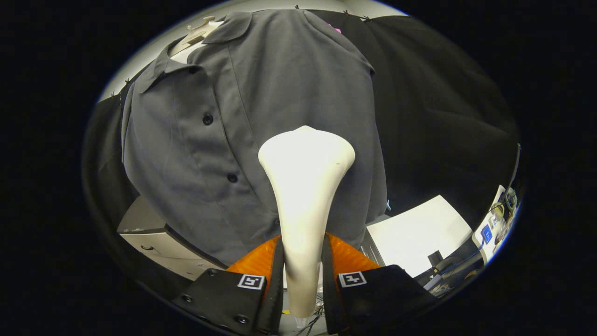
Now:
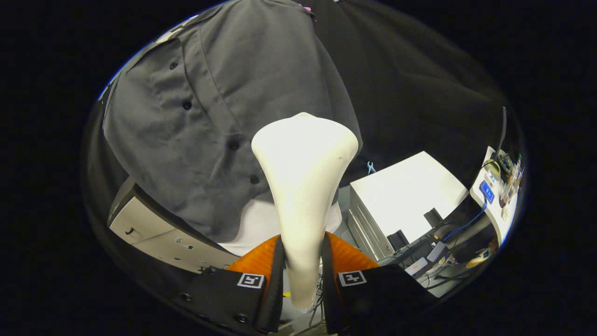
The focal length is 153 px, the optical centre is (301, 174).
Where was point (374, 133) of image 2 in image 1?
[395, 173]
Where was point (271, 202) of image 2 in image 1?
hidden
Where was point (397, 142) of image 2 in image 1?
[415, 181]
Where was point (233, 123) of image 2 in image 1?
hidden
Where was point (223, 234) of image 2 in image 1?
hidden
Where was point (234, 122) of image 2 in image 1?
hidden
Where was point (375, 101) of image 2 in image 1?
[400, 141]
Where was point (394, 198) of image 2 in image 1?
[404, 243]
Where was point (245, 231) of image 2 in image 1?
hidden
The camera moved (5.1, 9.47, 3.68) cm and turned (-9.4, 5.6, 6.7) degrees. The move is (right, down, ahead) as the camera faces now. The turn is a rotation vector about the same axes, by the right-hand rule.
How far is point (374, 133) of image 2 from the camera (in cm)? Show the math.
In image 1: (395, 173)
Lens distortion: too large to triangulate
Depth ≈ 101.9 cm
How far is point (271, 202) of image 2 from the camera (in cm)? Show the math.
In image 1: hidden, so can't triangulate
Depth ≈ 28.7 cm
